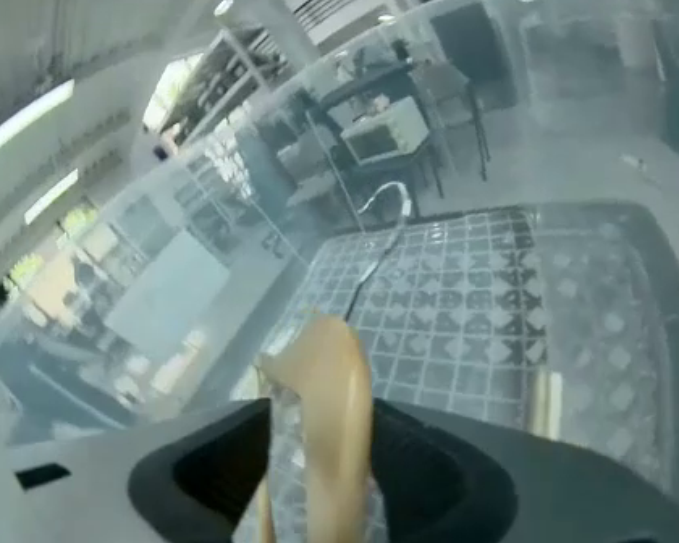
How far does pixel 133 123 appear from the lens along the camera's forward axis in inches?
122.29

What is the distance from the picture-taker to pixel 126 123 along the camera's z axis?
9.734 ft

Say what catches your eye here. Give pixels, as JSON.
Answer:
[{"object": "metal hook", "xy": [406, 202]}, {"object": "hanger", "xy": [330, 399]}]

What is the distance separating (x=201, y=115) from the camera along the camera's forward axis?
2199 mm

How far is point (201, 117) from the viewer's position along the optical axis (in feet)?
7.27

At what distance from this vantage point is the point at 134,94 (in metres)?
2.46

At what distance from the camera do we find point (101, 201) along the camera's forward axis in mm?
3561
